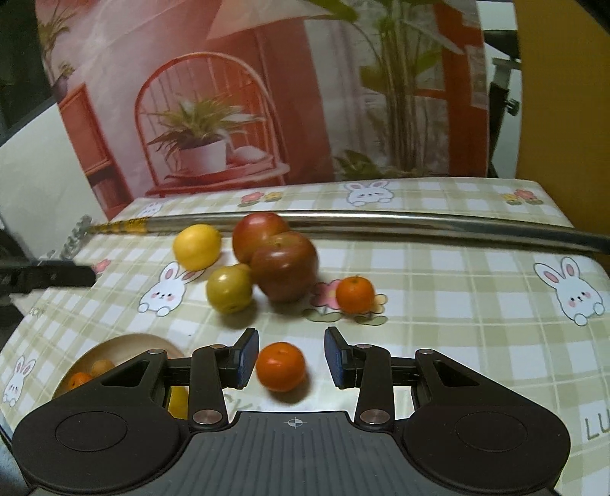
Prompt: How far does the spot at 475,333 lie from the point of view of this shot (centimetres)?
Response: 20.0 cm

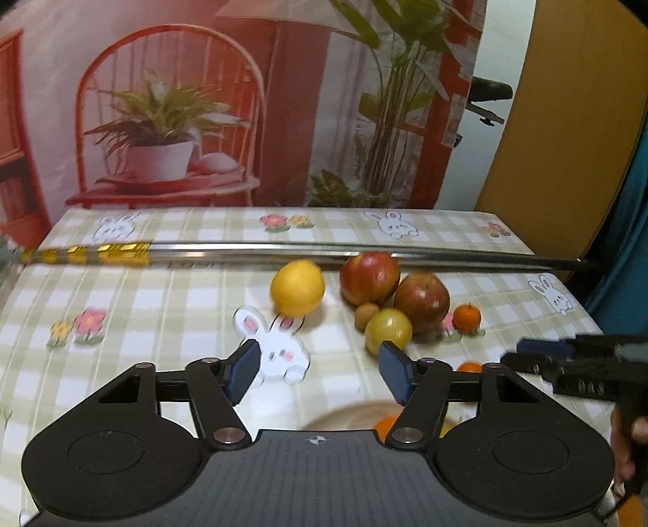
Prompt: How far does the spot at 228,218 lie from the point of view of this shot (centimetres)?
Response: 45.3 cm

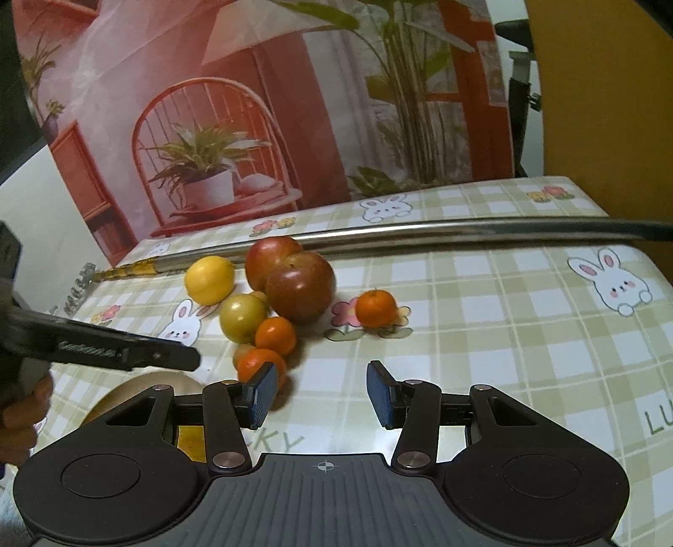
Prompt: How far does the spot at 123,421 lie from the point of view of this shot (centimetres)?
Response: 6.8 cm

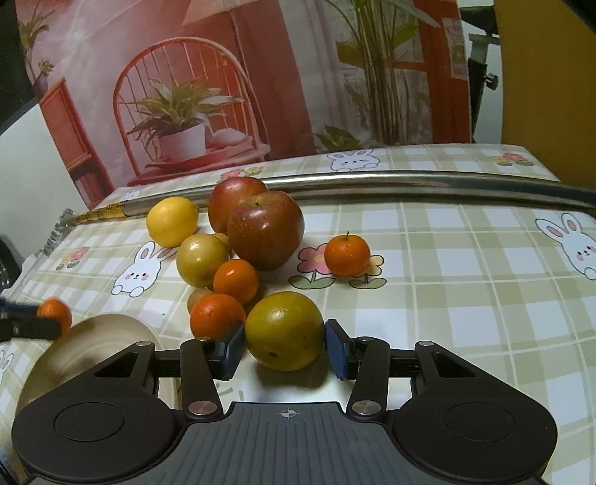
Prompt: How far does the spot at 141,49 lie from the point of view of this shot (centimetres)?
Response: 46.6 cm

